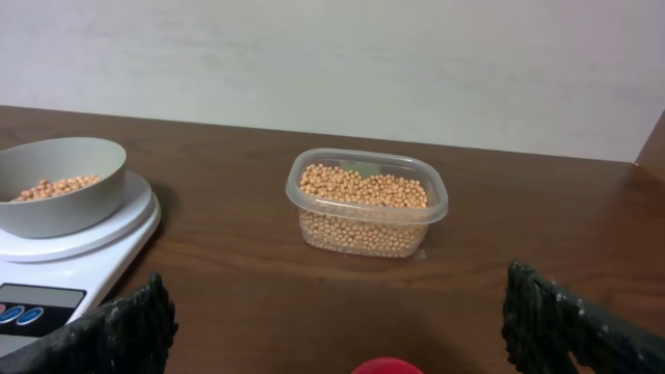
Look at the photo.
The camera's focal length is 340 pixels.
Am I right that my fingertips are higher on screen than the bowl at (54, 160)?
No.
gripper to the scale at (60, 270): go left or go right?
Left, that's it.
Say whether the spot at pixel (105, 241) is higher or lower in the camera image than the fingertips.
In the camera image, the spot at pixel (105, 241) appears higher than the fingertips.
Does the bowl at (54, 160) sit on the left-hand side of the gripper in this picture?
Yes.
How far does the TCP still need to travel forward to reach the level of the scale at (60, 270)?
Around 14.8 cm forward.
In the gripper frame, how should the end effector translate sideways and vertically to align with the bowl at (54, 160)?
Go 27.8 cm left and 4.6 cm down.
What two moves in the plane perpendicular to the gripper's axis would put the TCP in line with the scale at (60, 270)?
Go 22.2 cm left and 10.7 cm down.
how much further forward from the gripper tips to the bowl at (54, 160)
About 24.2 cm, forward only.
